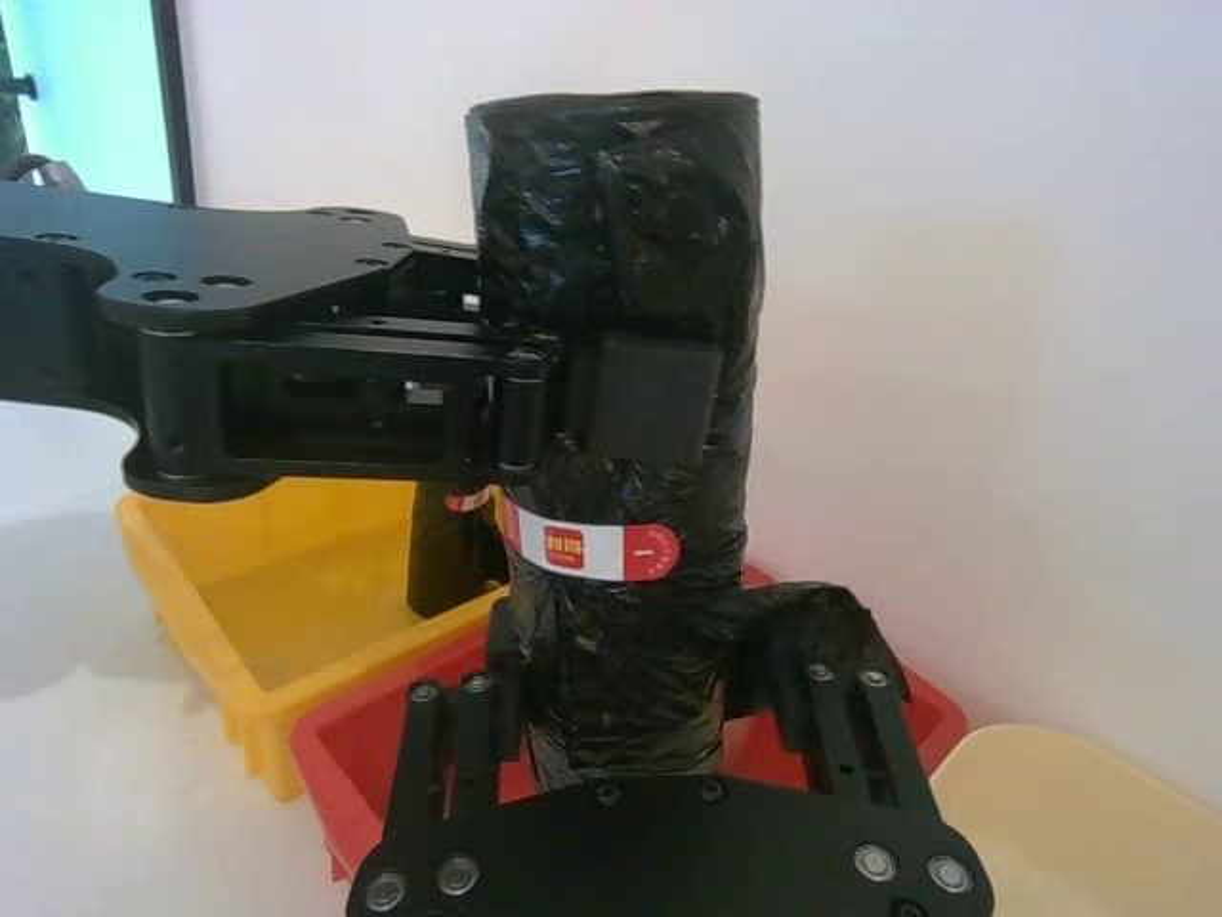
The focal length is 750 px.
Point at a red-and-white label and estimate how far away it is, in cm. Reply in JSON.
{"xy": [592, 553], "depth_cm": 13.8}
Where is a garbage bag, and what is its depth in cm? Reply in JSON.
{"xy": [617, 201], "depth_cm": 9.9}
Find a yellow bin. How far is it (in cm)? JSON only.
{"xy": [277, 587], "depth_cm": 43.5}
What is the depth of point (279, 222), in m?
0.135
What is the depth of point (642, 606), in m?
0.142
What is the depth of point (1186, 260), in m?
0.261
